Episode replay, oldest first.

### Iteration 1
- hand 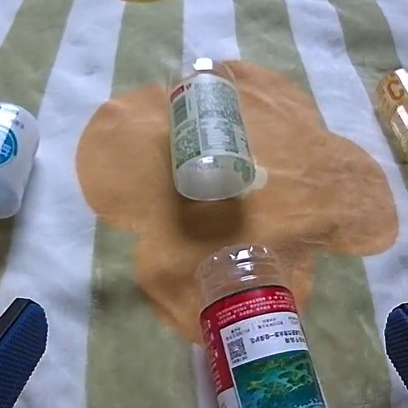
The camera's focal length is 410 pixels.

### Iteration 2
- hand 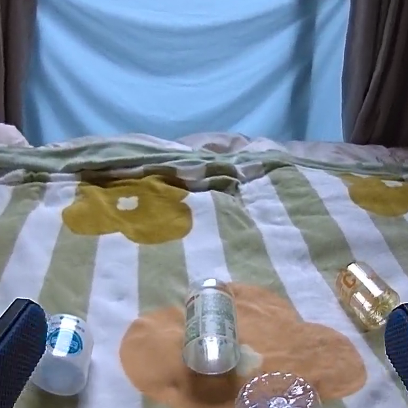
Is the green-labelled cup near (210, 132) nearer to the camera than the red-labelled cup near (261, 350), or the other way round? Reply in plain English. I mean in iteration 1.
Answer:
The nearer to the camera, of the red-labelled cup near (261, 350) and the green-labelled cup near (210, 132), is the red-labelled cup.
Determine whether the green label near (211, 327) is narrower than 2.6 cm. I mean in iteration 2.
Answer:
No.
